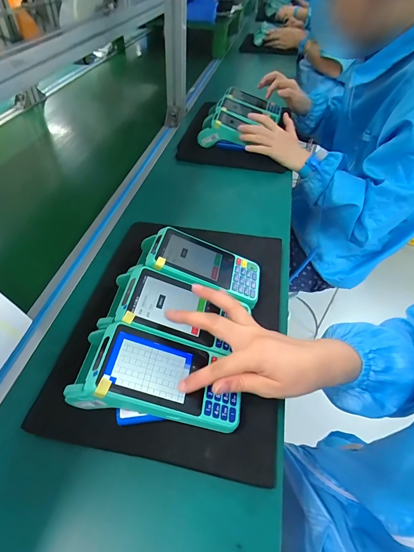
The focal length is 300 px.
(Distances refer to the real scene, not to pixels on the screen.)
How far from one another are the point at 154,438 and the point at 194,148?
1.967 ft

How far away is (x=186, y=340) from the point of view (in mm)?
321

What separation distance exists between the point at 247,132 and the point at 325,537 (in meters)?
0.664

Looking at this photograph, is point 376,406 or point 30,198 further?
point 30,198

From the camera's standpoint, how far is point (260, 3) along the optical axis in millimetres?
1701

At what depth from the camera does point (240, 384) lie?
27.3cm

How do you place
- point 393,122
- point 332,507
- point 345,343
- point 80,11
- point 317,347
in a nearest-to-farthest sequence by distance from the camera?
point 317,347
point 345,343
point 332,507
point 393,122
point 80,11

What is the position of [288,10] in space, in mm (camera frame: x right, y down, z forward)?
(355, -1171, 1418)

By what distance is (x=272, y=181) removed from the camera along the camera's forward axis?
639 millimetres

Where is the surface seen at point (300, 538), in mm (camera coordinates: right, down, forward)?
(112, 315, 355)

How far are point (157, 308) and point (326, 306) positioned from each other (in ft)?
3.413

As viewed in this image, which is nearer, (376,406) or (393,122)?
(376,406)

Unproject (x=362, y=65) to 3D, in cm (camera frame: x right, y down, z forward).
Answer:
(27.3, -36.9, 56.8)

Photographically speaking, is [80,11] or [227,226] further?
[80,11]

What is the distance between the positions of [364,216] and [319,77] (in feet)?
2.874

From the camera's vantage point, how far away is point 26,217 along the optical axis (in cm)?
120.1

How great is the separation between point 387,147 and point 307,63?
900 millimetres

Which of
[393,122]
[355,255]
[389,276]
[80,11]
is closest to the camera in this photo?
[393,122]

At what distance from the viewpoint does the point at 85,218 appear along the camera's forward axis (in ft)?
4.251

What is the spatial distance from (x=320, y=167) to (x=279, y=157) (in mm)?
85

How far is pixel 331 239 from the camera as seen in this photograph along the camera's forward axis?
79.3cm

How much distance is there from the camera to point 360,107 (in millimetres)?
643

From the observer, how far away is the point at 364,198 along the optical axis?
0.595m
